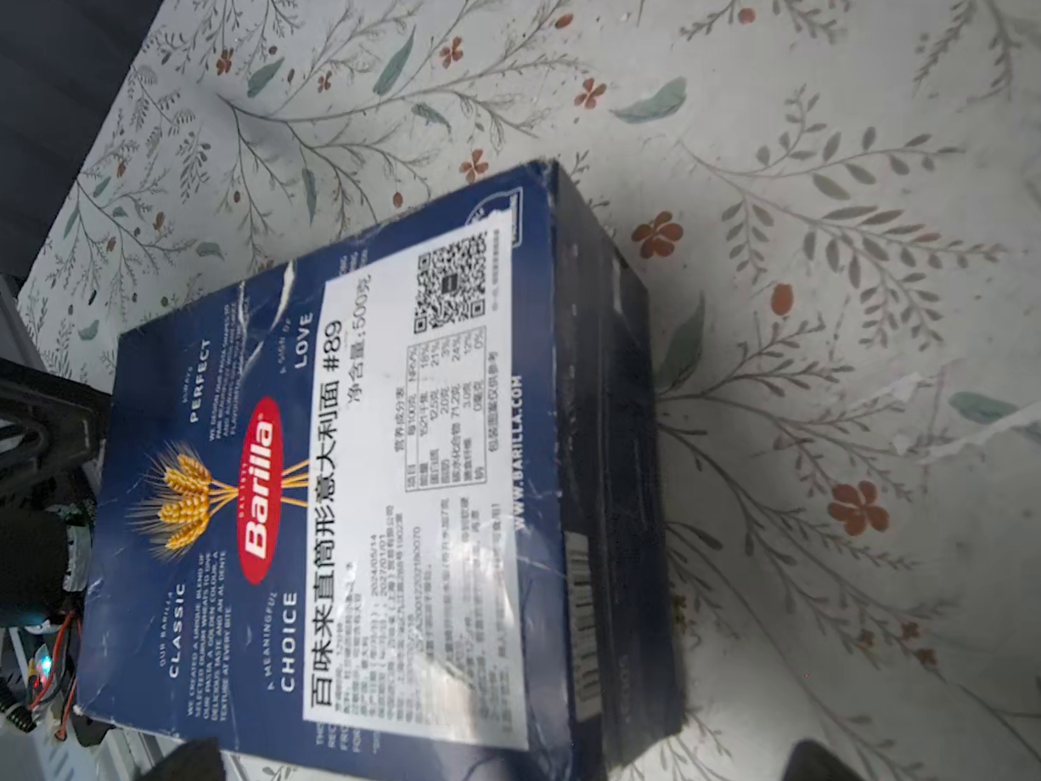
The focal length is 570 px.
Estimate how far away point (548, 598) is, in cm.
11.8
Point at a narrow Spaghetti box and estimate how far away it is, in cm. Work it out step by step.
Pixel: (381, 563)
Edges: (339, 243), (386, 780)
Size in pixels = sqrt((386 - 339)^2 + (780 - 243)^2) = 539 px
Physical size ≈ 13.7 cm
Distance from the camera = focal length * physical size / size in pixels = 570 * 13.7 / 539 = 14.5 cm
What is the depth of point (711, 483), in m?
0.178
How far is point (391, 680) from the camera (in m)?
0.135
